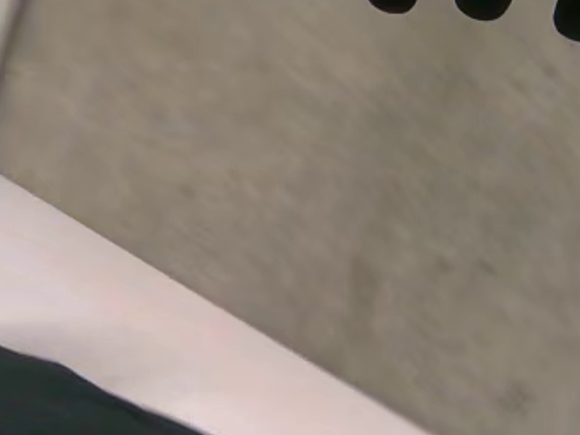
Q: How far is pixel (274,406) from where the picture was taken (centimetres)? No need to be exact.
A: It's roughly 56 cm from the lens.
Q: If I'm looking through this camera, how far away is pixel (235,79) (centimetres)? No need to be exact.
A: I'd say 76 cm.
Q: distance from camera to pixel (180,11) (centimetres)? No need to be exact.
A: Its depth is about 80 cm.
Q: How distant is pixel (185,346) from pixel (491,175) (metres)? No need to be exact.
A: About 0.32 m apart.
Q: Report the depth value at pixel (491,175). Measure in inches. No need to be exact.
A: Pixel (491,175) sits about 25 in away.
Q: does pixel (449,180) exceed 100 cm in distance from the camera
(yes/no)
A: No
